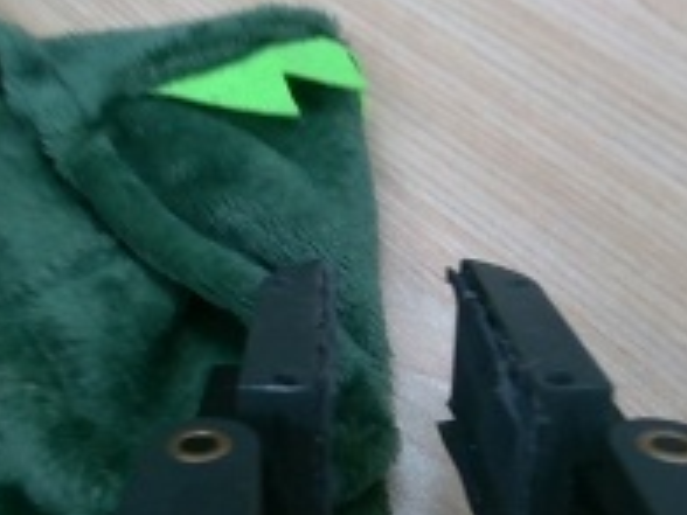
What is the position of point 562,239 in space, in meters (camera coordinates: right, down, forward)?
(0.042, -0.003, 0.147)

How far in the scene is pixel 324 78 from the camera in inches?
5.35

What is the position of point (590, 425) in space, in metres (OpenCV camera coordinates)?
(0.024, 0.016, 0.073)

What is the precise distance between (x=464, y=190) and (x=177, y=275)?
0.065 metres

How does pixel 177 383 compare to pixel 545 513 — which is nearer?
pixel 545 513

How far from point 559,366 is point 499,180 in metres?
0.083

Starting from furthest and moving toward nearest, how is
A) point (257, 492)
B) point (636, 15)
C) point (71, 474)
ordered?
point (636, 15)
point (71, 474)
point (257, 492)

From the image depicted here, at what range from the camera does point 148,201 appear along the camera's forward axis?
11.9 centimetres

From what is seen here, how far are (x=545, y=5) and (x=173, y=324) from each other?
117mm

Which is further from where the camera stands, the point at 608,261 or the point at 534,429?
the point at 608,261

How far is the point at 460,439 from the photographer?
0.099 metres

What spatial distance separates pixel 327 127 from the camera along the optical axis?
13.6 cm

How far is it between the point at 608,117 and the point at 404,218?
4.9 centimetres

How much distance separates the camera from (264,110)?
126mm

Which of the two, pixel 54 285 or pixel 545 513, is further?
pixel 54 285

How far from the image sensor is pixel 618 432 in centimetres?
7.0

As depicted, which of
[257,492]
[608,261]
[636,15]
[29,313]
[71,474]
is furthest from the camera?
[636,15]

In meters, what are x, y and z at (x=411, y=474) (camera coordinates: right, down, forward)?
(0.010, 0.033, 0.117)

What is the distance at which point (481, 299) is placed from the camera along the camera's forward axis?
0.308 feet

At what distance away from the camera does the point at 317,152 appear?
0.131 m

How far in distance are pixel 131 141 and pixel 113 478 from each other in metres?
0.058

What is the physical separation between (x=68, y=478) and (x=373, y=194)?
0.075 meters

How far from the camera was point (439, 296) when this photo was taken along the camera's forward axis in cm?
14.2
